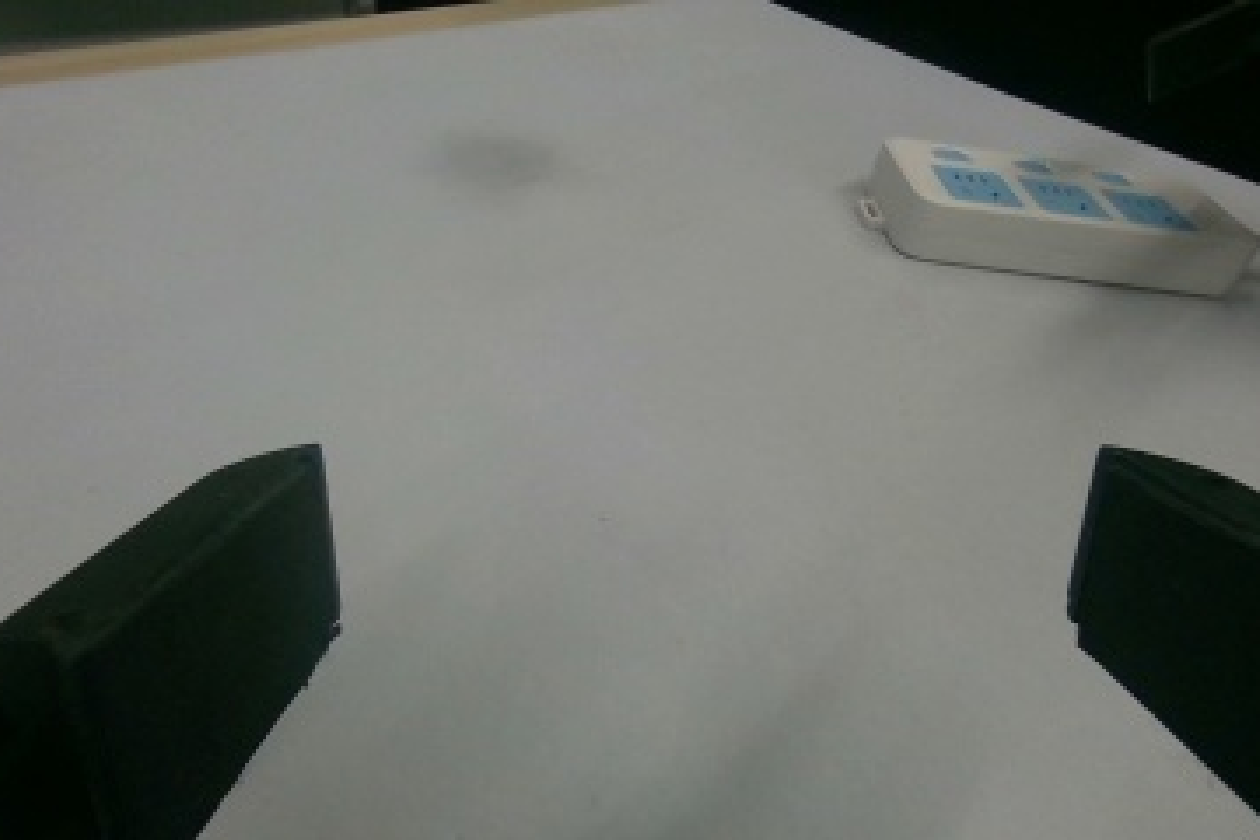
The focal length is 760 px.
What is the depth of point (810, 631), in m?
0.191
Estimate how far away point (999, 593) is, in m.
0.209
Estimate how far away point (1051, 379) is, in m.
0.288
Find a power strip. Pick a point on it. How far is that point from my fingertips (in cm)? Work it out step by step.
Where the fingertips would meet: at (698, 470), depth ≈ 11.4 cm
Power strip: at (981, 208), depth ≈ 32.3 cm
Forward = object depth - fingertip depth = 32.3 - 11.4 = 20.9 cm
Right of the fingertips ≈ 13.9 cm
Down from the fingertips ≈ -9.8 cm
Total distance = √(forward² + right² + down²) = √(20.9² + 13.9² + (-9.8)²) = 26.9 cm
